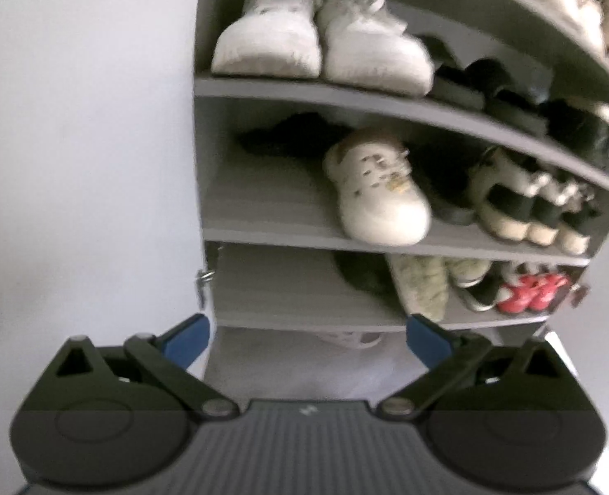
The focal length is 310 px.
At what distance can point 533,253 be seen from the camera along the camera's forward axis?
413mm

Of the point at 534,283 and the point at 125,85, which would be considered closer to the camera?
the point at 125,85

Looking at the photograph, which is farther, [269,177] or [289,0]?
[269,177]

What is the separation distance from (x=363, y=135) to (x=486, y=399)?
40.6cm

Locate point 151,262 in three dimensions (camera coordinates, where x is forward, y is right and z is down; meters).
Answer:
(0.234, -0.128, 0.013)

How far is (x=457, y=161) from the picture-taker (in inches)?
20.40

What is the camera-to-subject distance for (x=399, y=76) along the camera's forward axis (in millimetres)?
217

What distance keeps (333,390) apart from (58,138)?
0.615m

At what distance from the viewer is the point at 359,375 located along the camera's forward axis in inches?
23.95

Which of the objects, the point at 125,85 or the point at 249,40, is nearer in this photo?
the point at 125,85

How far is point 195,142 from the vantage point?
308 mm

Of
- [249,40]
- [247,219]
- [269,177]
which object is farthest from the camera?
[269,177]

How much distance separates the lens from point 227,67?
0.748 ft

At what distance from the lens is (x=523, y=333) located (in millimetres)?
637

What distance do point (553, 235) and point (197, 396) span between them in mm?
582

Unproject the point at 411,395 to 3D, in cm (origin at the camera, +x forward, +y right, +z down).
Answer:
(6.4, 2.5, 3.5)

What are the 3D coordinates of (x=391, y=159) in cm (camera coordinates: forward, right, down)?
(37.9, 11.3, -11.5)

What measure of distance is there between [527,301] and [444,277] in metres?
0.226

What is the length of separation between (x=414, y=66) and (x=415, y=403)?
24.8 centimetres

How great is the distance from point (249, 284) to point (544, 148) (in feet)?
1.694

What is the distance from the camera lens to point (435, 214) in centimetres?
44.2

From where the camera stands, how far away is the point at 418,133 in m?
0.613

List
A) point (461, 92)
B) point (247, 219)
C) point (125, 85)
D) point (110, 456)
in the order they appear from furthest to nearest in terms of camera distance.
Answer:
point (247, 219) > point (461, 92) > point (125, 85) > point (110, 456)
